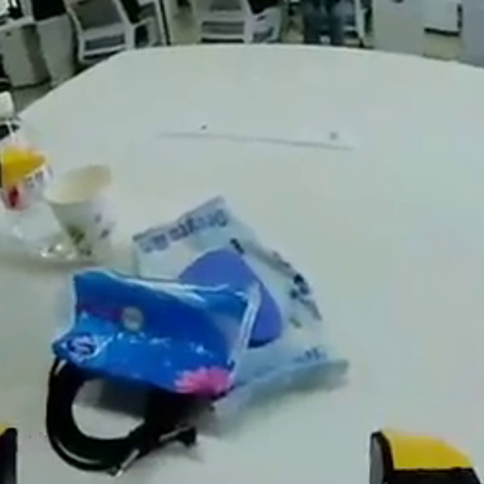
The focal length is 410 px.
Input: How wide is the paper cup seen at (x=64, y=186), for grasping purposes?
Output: Just about 0.052 m.
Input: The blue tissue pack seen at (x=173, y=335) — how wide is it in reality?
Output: Around 0.075 m across.
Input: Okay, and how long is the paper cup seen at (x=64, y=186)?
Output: 0.086 m, roughly.
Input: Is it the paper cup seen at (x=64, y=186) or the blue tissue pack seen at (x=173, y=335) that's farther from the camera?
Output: Looks like the paper cup.
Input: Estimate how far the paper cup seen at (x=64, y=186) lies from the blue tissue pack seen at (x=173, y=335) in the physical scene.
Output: Close to 0.201 m.
